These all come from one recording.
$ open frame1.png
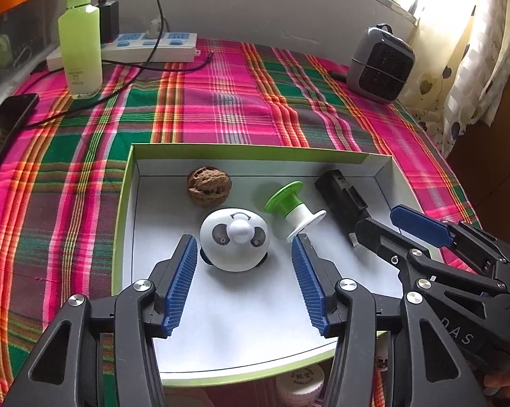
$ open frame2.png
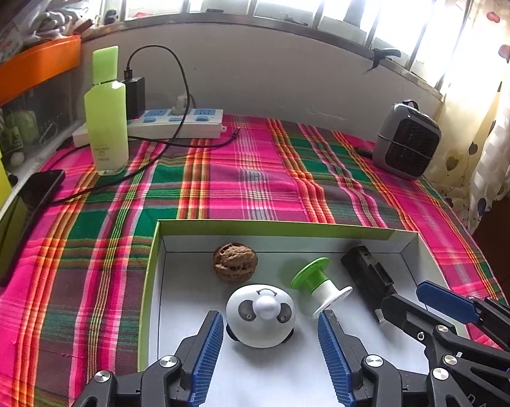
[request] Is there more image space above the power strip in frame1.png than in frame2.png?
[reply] no
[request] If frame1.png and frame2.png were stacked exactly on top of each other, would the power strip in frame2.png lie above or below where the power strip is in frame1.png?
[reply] below
